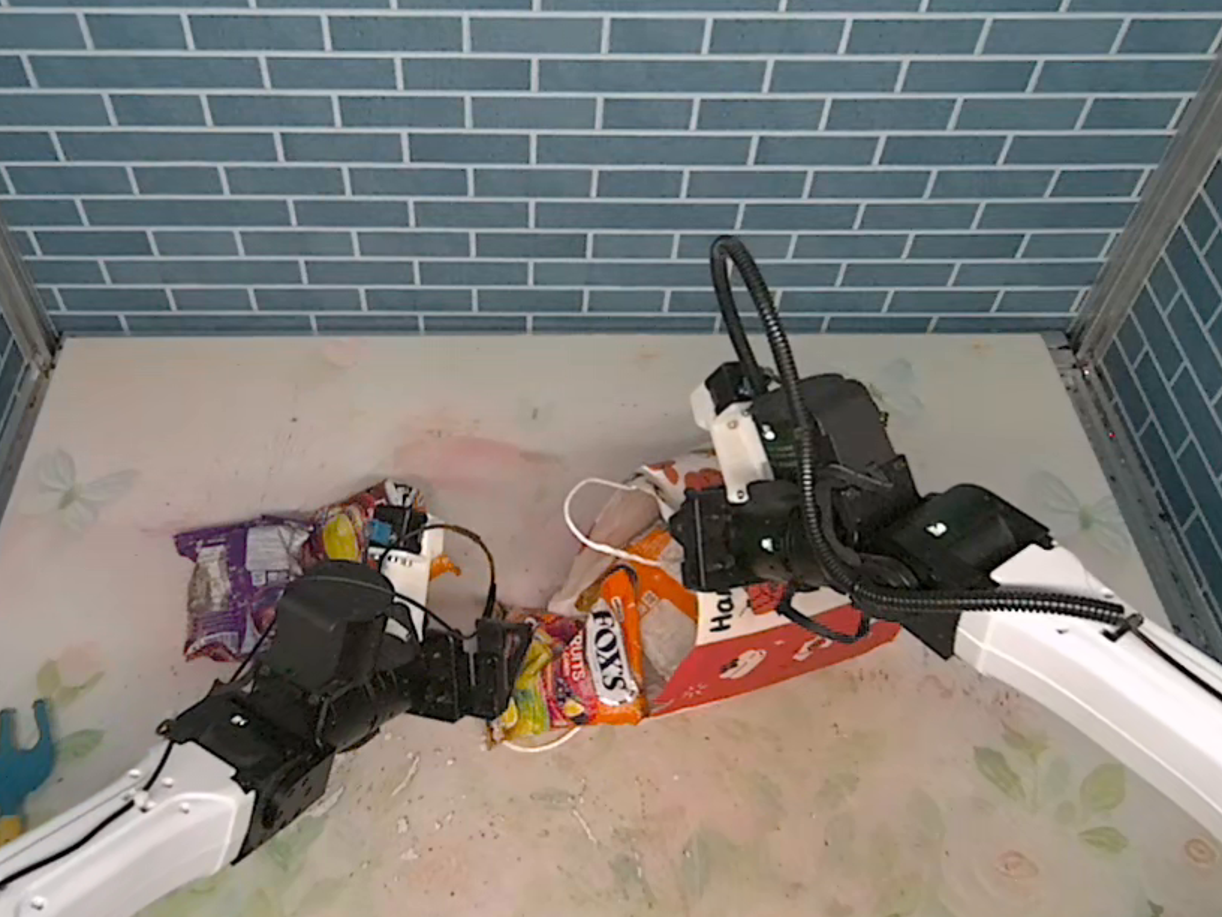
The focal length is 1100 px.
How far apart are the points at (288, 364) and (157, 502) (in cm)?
22.5
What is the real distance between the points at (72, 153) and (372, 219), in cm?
30.3
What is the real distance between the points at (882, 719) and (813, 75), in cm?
59.1
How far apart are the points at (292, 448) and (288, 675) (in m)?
0.528
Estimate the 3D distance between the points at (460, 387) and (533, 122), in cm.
31.0
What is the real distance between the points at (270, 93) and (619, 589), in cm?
57.1
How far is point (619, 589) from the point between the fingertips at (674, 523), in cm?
16.1
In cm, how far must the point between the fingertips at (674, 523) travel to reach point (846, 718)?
27.8
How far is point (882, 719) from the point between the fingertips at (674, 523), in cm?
30.1
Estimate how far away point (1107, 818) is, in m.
0.897
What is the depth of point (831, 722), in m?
0.949
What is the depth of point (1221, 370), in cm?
105.4
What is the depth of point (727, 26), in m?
0.992
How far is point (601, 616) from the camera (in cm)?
94.1
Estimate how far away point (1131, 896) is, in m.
0.861
